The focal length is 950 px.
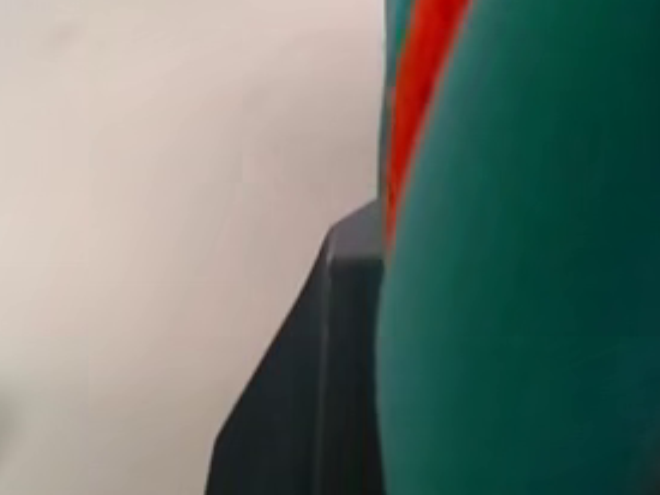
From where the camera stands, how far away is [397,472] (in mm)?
61

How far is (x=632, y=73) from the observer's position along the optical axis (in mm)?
51

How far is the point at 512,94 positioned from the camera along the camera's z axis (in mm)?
54

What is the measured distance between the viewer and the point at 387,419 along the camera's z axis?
6.2 cm

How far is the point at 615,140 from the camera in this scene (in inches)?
2.06
